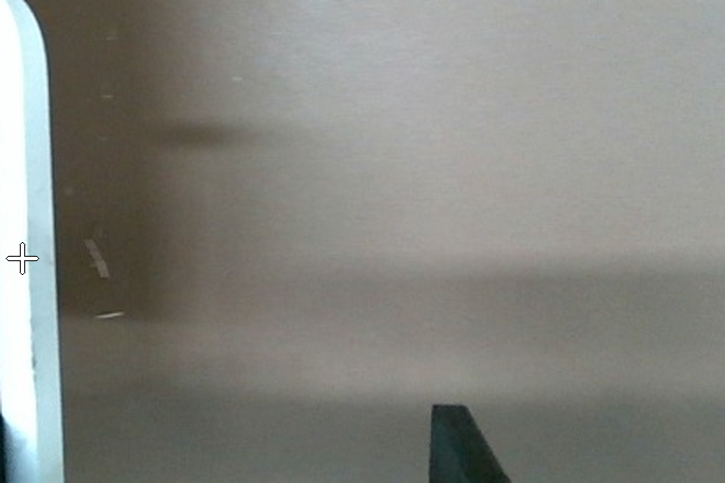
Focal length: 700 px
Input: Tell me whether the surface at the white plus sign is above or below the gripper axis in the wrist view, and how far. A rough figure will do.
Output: 5cm up in the tool frame.
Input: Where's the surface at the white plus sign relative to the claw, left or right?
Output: Left, no doubt.
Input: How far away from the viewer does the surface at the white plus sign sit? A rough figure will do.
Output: Approximately 13cm.
